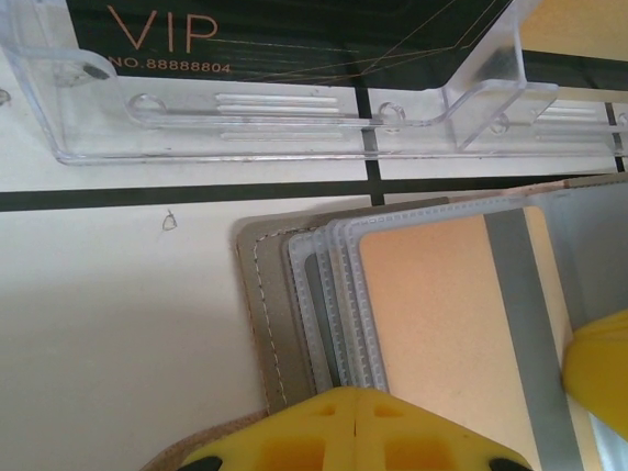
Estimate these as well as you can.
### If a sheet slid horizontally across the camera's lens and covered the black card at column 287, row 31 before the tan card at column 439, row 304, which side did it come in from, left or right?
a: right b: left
b: left

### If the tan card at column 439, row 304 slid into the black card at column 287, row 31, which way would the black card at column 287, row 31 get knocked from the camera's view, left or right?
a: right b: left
b: left

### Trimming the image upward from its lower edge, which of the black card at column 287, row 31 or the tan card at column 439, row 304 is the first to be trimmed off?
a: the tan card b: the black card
a: the tan card

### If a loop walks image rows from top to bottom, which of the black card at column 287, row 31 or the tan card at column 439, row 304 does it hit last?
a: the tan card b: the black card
a: the tan card

